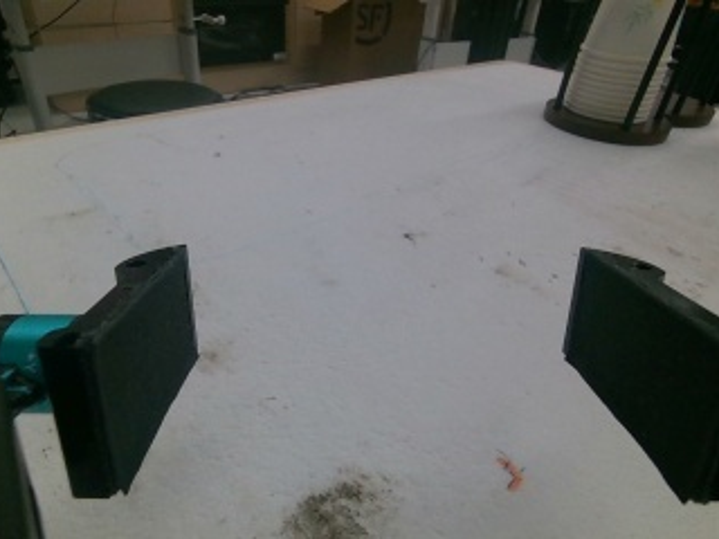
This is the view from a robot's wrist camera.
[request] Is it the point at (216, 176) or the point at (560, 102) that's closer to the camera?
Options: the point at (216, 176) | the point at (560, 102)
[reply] the point at (216, 176)
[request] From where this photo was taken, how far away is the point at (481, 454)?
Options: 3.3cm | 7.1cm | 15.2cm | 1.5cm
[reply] 15.2cm
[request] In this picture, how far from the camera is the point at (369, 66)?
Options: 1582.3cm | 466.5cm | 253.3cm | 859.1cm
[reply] 253.3cm
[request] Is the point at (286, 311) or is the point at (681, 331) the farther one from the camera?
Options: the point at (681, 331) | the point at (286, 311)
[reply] the point at (286, 311)
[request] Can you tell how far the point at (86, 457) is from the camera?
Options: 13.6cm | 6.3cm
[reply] 6.3cm
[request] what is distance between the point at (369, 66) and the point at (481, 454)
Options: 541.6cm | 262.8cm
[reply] 262.8cm
